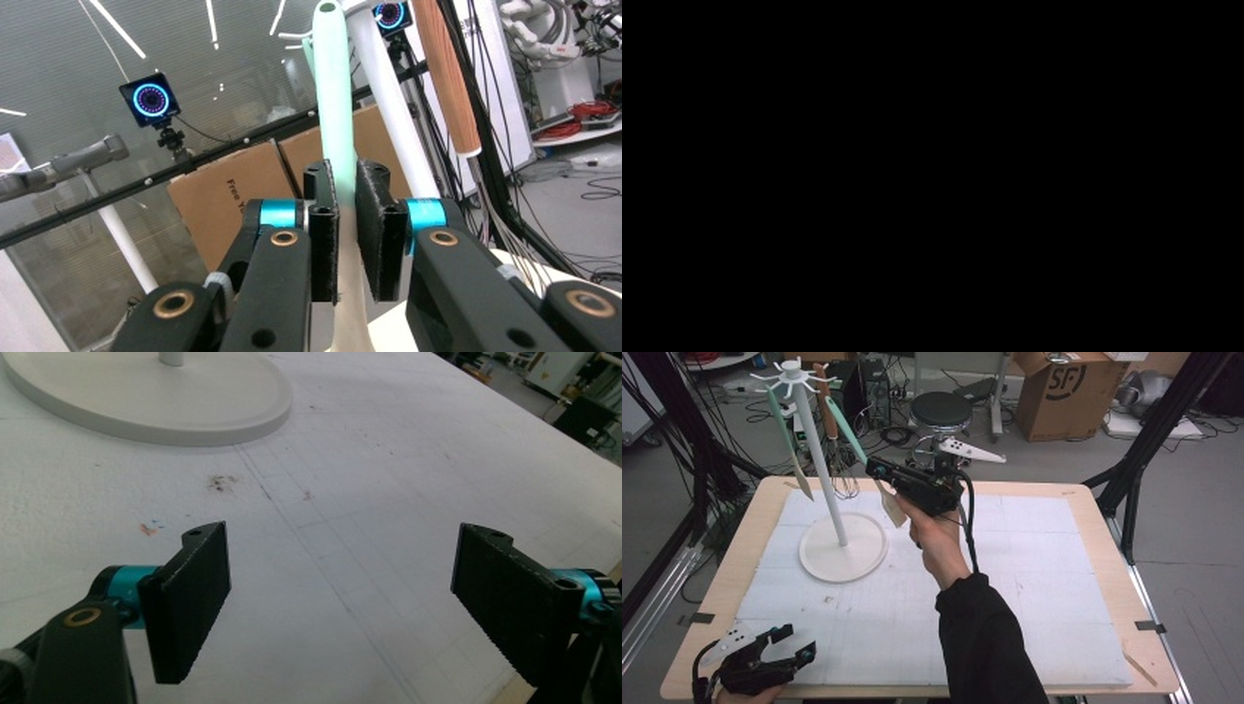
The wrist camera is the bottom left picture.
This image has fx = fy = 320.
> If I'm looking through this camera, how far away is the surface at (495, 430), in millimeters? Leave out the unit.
442
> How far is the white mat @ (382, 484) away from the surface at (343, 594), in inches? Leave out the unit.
4.6
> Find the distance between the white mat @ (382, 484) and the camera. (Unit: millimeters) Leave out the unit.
252
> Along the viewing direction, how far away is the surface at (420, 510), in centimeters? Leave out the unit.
24.3
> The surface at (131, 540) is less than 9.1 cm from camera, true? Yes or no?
No.
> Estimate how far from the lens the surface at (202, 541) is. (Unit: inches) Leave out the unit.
3.4
